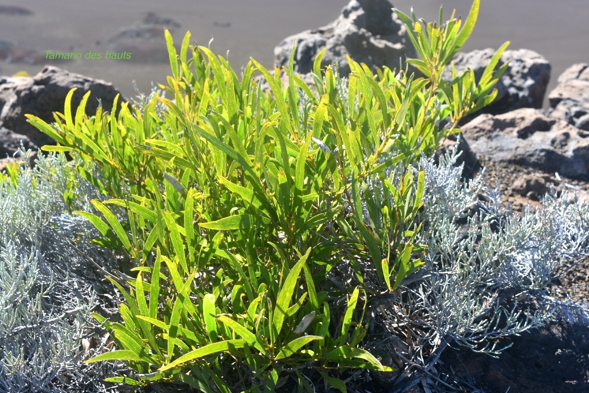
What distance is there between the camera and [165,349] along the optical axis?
3.75ft

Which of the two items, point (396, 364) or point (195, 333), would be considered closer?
point (195, 333)

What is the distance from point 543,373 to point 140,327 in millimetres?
1189

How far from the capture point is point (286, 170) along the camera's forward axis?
1.10 metres

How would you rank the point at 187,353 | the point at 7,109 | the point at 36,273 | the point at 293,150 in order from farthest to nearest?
the point at 7,109 → the point at 36,273 → the point at 293,150 → the point at 187,353

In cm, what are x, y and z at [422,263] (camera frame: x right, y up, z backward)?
(28, -14, -118)

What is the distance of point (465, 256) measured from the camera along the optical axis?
1.46 m

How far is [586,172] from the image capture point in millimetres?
2680

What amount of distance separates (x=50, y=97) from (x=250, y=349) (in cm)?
242

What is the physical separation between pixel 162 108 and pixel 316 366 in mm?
1628

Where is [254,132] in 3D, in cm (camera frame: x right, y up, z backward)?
(-10, 16, -134)

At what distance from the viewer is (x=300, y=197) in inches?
45.1

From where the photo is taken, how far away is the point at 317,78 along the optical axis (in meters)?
1.42

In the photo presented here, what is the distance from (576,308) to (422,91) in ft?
3.30

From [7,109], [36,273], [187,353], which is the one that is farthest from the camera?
[7,109]

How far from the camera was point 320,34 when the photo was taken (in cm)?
391

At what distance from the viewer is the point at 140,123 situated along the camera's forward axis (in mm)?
1738

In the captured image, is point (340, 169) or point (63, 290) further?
point (63, 290)

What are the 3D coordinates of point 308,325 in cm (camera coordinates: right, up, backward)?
(3, -25, -107)

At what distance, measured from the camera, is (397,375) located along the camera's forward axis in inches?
56.3

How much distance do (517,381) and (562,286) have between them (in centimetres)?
60

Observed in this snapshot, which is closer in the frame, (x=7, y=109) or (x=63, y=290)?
(x=63, y=290)

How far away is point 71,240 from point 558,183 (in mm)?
2135
